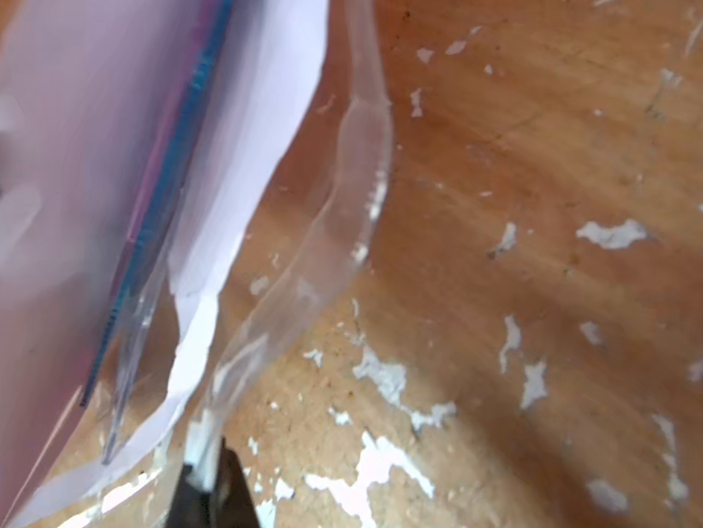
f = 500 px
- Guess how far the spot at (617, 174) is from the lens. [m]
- 0.127m
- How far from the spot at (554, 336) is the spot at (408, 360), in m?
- 0.034m
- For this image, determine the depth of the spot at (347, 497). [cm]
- 14.9cm
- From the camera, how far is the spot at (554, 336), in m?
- 0.130m
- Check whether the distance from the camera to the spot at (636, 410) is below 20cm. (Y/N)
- Y
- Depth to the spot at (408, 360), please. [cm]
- 14.4cm
